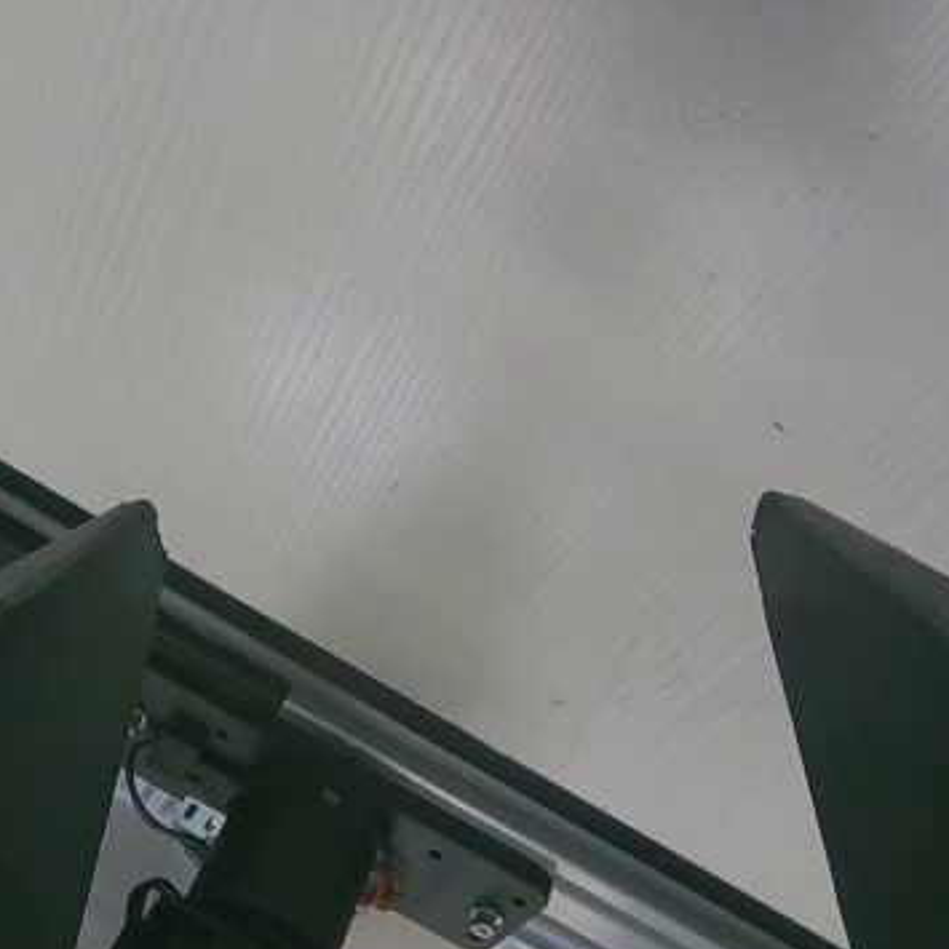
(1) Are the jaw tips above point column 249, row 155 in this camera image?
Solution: No.
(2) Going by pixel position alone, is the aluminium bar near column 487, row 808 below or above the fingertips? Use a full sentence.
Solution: The aluminium bar near column 487, row 808 appears below the fingertips in the picture.
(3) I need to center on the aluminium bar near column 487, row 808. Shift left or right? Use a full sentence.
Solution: The aluminium bar near column 487, row 808 lies to the gripper's right.
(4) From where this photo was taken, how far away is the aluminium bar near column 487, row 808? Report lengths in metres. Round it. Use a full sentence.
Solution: The camera depth at the aluminium bar near column 487, row 808 is 0.41 m.
